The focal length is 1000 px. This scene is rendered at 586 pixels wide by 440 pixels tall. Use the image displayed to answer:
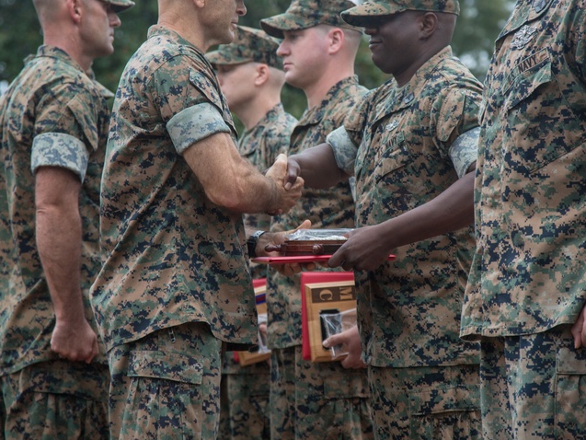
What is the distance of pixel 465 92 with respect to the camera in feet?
15.5

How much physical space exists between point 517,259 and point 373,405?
1.55 m

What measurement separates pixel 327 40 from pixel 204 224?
304cm

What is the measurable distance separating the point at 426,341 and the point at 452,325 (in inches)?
5.9

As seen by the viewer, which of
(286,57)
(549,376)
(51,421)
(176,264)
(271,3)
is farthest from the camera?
(271,3)

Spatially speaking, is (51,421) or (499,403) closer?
(499,403)

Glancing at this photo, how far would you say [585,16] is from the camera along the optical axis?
3514 millimetres

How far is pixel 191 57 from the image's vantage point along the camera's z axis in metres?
4.47

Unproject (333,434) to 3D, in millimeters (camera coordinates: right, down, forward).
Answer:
(230, 1209, 5701)

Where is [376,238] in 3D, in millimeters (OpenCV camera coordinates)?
(378, 85, 4521)

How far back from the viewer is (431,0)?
521 centimetres

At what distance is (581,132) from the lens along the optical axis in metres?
3.50

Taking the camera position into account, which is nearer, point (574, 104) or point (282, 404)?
point (574, 104)

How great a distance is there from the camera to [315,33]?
7094 mm

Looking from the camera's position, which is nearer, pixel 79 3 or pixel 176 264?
pixel 176 264

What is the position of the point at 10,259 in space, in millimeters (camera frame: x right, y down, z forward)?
(-1588, 219, 5710)

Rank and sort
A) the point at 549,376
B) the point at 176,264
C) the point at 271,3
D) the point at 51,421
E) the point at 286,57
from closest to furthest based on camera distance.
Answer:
1. the point at 549,376
2. the point at 176,264
3. the point at 51,421
4. the point at 286,57
5. the point at 271,3

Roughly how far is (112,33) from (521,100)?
3219mm

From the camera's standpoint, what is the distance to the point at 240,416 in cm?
686

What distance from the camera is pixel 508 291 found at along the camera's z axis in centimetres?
353

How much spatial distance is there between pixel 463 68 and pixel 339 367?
1.85 metres

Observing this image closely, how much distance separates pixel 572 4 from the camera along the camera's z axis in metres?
3.56

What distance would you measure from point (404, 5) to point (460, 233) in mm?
1250
